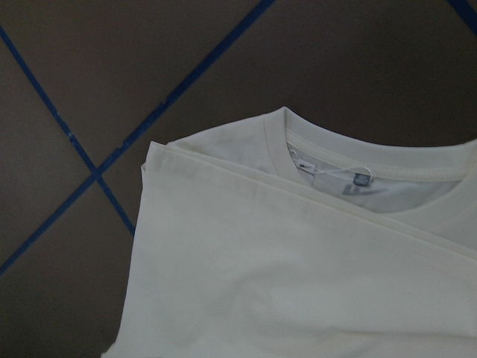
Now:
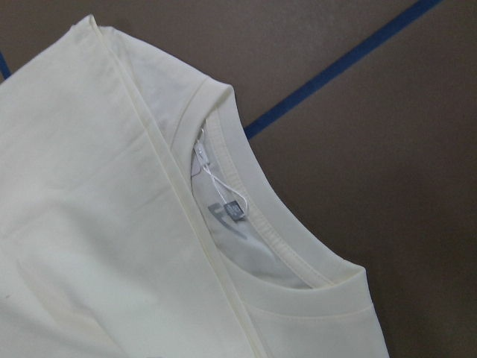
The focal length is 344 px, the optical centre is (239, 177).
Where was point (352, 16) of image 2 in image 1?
out of view
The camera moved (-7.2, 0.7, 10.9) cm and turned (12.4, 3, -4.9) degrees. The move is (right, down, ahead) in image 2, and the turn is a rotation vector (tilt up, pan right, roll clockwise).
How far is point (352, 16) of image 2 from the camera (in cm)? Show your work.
In image 1: out of view, so can't triangulate
Estimated depth ≈ 25.0 cm
